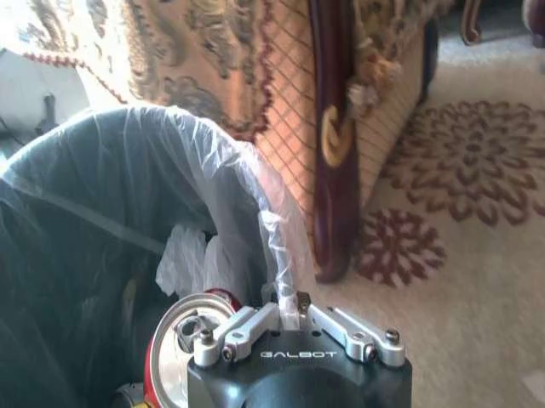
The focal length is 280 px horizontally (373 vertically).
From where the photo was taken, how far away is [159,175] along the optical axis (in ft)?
0.786

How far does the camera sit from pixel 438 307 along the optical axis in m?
0.520

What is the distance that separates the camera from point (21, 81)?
1.430 metres

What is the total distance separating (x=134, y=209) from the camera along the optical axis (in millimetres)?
253

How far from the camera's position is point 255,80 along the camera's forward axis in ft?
0.948

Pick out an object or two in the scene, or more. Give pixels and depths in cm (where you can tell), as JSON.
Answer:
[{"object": "red can", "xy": [183, 341]}, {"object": "crumpled white paper wad", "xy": [183, 259], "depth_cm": 27.1}]

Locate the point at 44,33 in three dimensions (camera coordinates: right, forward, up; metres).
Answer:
(-0.407, 0.486, 0.232)

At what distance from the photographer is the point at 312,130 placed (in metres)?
0.458

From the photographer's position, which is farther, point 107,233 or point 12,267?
point 107,233

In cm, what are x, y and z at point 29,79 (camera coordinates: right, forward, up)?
(-129.8, 145.1, 51.1)

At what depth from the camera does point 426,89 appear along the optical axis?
3.458ft

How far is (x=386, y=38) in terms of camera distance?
0.524 m

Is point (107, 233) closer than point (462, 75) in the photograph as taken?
Yes

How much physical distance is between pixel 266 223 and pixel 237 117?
156 millimetres

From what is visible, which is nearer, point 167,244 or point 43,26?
point 167,244

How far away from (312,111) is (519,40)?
1428 millimetres

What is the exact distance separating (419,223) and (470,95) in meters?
0.637

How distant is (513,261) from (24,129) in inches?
81.96
